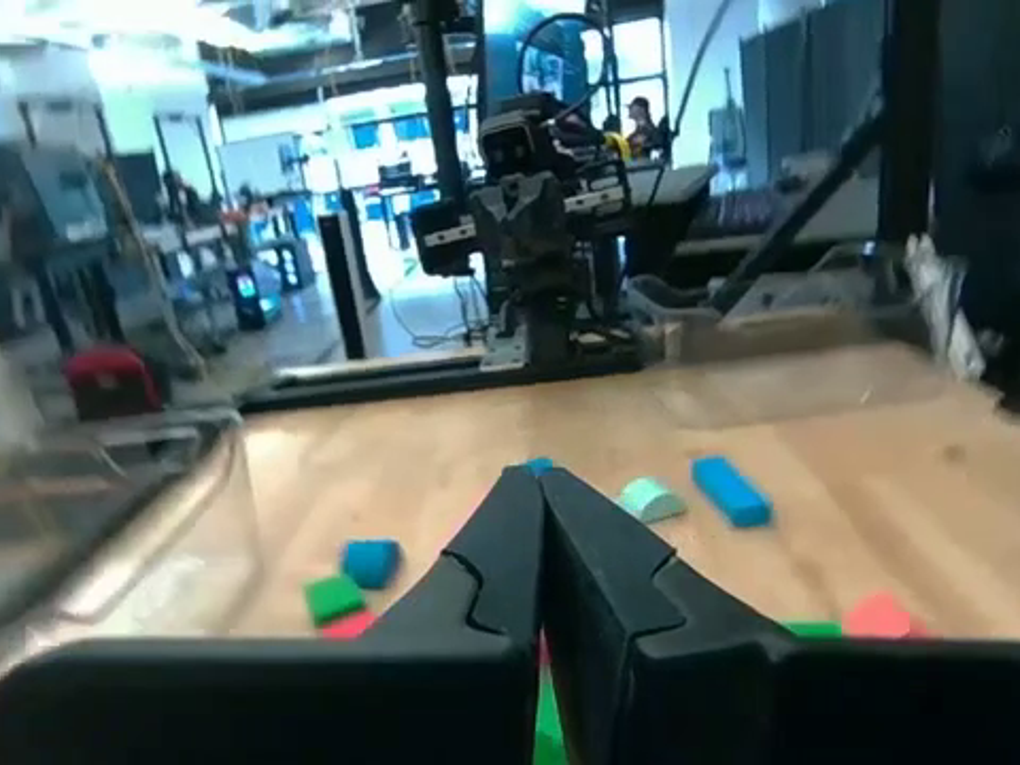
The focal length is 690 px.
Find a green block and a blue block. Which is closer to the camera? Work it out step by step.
Green block: at (332, 593), depth ~ 39.7 cm
Blue block: at (719, 481), depth ~ 46.6 cm
Compare the depths: 39.7 < 46.6
Closer: green block
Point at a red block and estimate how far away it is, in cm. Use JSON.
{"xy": [876, 619], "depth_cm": 30.6}
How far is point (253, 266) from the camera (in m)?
4.999
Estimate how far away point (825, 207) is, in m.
0.704
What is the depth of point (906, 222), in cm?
68.6
